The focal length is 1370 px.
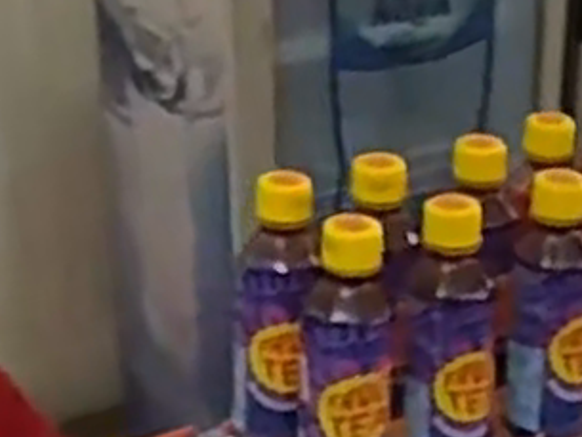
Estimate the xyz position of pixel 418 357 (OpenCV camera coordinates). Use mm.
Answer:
(70, 77, 753)

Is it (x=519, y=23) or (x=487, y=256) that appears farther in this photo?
(x=519, y=23)

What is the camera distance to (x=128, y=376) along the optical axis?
97.12 inches

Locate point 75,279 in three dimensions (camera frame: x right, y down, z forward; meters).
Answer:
(-0.412, 0.117, 2.668)

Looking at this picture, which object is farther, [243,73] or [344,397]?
[243,73]

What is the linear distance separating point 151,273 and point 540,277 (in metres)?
1.509

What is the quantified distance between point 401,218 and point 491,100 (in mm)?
1322

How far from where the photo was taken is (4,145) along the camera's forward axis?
262.8cm

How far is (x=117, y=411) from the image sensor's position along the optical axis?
8.834 feet

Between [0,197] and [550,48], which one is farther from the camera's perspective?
[0,197]

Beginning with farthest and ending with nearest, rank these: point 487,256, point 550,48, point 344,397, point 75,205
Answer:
point 75,205 → point 550,48 → point 487,256 → point 344,397

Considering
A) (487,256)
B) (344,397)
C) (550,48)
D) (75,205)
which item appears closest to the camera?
(344,397)

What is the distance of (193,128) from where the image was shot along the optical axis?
1962 millimetres

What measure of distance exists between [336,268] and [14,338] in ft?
6.790

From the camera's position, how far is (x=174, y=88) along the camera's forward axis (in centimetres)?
200.8

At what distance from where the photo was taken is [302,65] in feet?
6.107

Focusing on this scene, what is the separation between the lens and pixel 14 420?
8.045ft

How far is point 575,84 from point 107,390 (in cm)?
112.9

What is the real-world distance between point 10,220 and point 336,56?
3.289 ft

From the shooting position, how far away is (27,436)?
2413 millimetres

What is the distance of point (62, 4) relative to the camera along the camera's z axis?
2.518 meters

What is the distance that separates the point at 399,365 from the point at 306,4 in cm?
113.5

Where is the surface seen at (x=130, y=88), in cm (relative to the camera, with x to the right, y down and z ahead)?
(-24.6, -20.0, 214.5)
